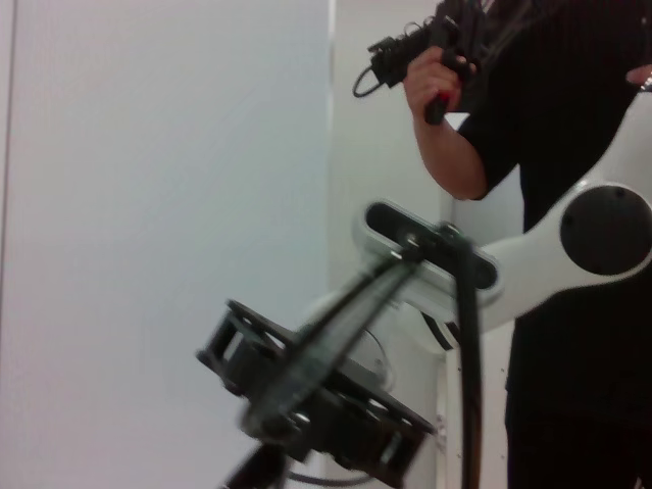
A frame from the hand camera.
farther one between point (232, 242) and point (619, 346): point (619, 346)
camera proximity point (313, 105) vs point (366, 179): point (313, 105)
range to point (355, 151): 170.7 cm
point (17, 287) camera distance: 75.2 cm
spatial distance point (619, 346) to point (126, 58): 75.7 cm
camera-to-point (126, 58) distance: 75.3 cm
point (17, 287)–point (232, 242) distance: 26.5 cm
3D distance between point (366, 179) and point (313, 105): 97.8 cm
